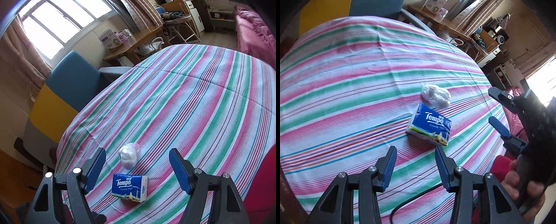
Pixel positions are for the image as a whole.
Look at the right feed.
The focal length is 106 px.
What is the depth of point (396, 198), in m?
0.13
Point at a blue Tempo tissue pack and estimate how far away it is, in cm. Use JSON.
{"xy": [429, 127], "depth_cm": 17.1}
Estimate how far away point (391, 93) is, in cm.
19.5
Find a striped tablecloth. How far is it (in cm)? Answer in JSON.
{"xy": [349, 96], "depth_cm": 15.7}
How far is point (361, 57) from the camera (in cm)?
18.9
